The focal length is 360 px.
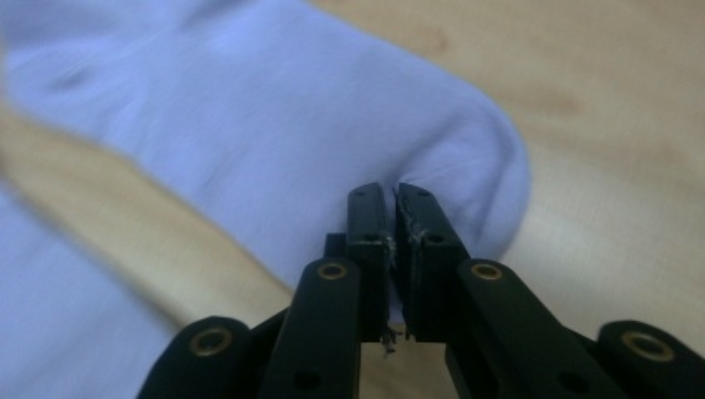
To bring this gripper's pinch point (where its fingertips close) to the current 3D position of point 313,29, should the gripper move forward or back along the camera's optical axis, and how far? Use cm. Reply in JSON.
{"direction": "forward", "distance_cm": 2.0}

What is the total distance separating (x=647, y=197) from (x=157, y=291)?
16.0 centimetres

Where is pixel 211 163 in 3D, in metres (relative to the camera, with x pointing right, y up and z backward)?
(-0.047, 0.012, -0.120)

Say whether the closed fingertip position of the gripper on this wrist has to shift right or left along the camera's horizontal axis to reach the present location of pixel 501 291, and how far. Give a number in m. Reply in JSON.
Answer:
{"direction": "right", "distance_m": 0.018}

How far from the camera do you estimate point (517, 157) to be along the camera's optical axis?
112 millimetres

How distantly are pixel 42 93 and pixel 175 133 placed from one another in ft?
0.17

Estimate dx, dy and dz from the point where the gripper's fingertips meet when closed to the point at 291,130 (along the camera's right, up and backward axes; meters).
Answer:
(-0.028, 0.028, -0.003)

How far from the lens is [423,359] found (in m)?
0.10

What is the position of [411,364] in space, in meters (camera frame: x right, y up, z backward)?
(0.017, -0.046, -0.100)

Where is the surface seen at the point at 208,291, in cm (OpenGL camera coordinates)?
(-4.4, -2.8, -11.1)

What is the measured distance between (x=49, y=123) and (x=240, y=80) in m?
0.07

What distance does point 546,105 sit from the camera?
12.6 centimetres

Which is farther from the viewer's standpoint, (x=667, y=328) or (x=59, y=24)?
(x=59, y=24)

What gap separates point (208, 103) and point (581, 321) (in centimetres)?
14.0

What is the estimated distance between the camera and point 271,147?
0.12 metres

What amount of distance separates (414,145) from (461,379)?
6.0 cm

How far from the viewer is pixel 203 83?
12.7 centimetres

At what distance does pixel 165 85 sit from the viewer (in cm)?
12.7

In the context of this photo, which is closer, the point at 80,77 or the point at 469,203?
the point at 469,203

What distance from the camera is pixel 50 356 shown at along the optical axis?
0.11 m

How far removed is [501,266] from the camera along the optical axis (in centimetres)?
7.2

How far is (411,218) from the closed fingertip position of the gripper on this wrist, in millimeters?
28

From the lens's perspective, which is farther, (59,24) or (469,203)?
(59,24)

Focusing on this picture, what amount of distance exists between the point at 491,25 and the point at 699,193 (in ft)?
0.29

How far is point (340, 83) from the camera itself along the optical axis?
110 millimetres
